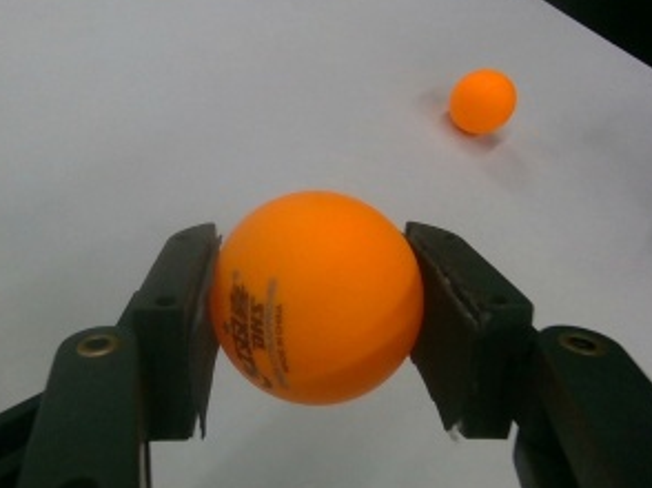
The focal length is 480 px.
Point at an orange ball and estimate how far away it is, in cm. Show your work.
Location: (484, 92)
Edge pixels: (461, 79), (505, 123)
Size in the image = sqrt((505 - 461)^2 + (123 - 79)^2) = 62 px
Physical size ≈ 3.8 cm
Distance = focal length * physical size / size in the image = 480 * 3.8 / 62 = 29.4 cm
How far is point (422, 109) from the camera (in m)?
0.322
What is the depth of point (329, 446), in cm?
17.8
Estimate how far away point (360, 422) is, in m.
0.187
